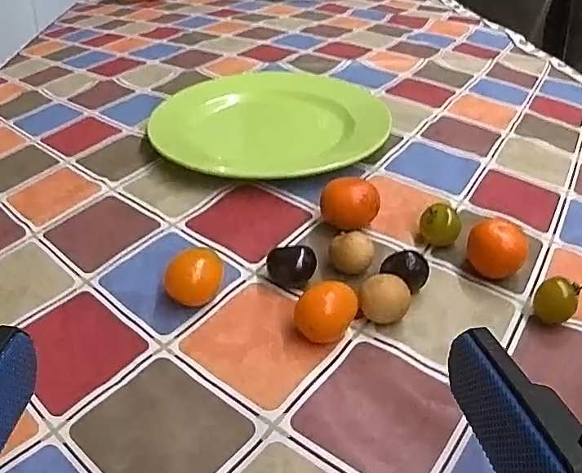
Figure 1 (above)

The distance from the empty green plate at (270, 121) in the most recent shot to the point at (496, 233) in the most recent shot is 10.1 inches.
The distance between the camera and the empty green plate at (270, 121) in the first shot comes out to 18.4 inches.
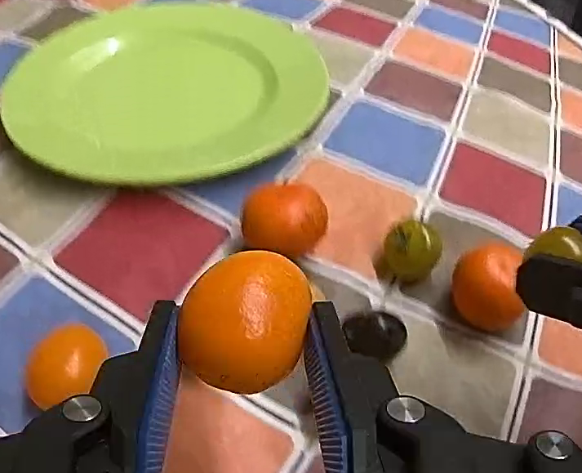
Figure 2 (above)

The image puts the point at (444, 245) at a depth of 10.1 inches.
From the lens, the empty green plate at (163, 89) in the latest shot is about 12.6 inches away.
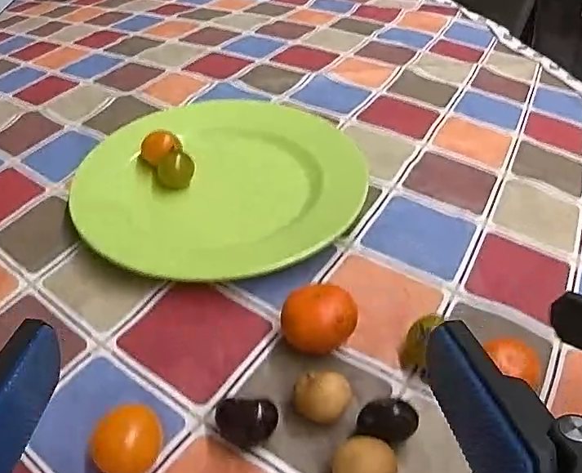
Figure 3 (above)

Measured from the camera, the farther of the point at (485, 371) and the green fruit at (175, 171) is the green fruit at (175, 171).
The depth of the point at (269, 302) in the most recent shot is 11.6 inches.
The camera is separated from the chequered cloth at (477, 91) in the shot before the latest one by 14.4 inches.
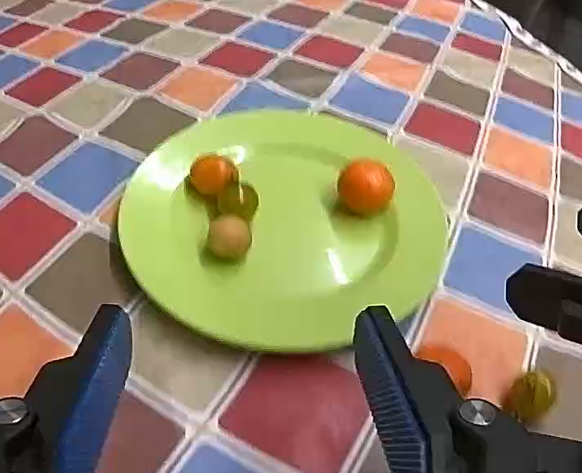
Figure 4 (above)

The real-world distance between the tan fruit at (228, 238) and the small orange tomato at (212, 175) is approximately 2.2 inches.
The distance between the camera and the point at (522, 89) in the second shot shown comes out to 14.9 inches.
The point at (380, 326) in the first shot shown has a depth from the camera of 10.7 inches.
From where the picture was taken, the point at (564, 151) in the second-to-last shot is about 16.7 inches away.
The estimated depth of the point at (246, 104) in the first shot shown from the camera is 19.4 inches.
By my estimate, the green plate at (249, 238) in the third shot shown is 12.9 inches from the camera.
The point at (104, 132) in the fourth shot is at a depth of 16.0 inches.
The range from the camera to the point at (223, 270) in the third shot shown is 11.3 inches.
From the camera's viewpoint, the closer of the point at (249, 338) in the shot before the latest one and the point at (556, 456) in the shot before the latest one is the point at (556, 456) in the shot before the latest one.
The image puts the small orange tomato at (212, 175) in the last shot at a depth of 13.2 inches.
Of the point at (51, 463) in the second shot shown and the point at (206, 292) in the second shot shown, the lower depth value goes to the point at (51, 463) in the second shot shown.
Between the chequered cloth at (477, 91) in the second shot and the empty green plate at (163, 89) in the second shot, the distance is 9.5 inches.
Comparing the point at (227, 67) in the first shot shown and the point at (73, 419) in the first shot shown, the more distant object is the point at (227, 67) in the first shot shown.
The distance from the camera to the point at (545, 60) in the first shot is 25.9 inches.
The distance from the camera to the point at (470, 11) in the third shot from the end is 19.1 inches.
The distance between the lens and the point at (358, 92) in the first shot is 19.1 inches.
